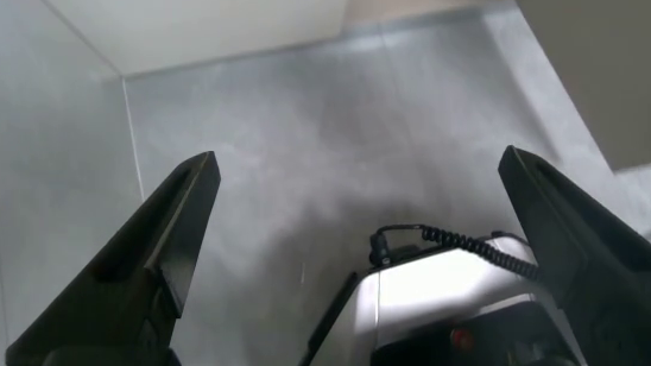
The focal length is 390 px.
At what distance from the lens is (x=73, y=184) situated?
52.8 centimetres

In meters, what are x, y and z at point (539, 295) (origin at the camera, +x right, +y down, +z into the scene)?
(0.310, 0.162, 0.549)

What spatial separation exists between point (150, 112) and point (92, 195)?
277mm

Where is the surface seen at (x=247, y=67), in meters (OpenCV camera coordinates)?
(-0.166, -0.249, 0.825)

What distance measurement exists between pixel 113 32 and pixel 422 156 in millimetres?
609

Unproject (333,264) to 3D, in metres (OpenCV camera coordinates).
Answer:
(0.016, 0.164, 0.786)

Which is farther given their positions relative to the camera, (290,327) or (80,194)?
(290,327)

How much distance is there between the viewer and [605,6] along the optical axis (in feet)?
2.005

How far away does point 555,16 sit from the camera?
705mm

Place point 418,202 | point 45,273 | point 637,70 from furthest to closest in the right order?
point 418,202
point 637,70
point 45,273

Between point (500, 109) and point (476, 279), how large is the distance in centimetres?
47.5

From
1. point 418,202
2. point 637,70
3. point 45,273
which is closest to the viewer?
point 45,273

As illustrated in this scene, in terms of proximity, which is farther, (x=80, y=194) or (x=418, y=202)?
(x=418, y=202)

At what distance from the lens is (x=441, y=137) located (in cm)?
84.3

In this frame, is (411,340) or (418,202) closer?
(411,340)

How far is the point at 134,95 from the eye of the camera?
79.1 cm

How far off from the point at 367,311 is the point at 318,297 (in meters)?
0.261

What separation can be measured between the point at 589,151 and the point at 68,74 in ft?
3.387

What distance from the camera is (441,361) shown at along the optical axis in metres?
0.520

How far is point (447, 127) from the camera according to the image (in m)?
0.847

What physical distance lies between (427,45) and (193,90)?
1.719 ft

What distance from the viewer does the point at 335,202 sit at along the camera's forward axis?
0.806m

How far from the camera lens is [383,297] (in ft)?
1.743
